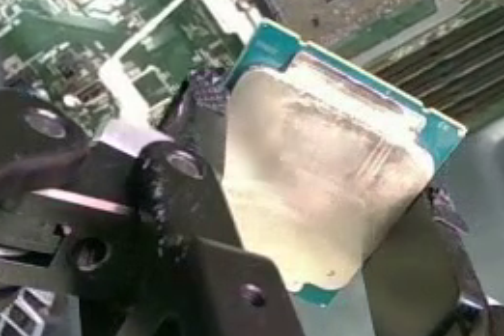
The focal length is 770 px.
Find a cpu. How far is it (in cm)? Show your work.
Position in the image: (313, 174)
Edge pixels: (224, 120), (395, 219)
Span in pixels = sqrt((395 - 224)^2 + (219 - 120)^2) = 198 px
True span ≈ 4.0 cm
Distance = focal length * true span / span in pixels = 770 * 4.0 / 198 = 15.6 cm
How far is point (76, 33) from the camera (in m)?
0.310
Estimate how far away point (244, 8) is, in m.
0.296
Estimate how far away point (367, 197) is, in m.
0.150
